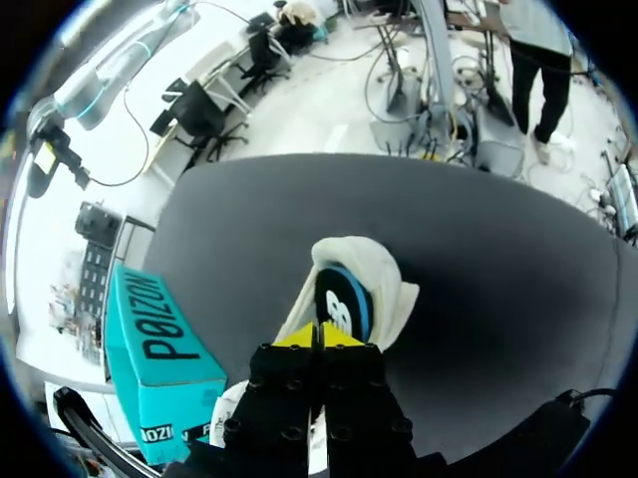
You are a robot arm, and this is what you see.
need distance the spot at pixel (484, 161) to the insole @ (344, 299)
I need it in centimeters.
102.8 centimeters.

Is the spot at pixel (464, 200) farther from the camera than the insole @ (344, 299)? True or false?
True.

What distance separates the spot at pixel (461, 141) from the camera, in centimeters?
78.1 centimeters.

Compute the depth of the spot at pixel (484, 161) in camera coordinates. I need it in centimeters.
70.3 centimeters.

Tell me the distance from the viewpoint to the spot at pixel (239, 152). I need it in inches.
77.8 inches.

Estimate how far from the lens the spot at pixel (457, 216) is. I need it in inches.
8.1 inches.

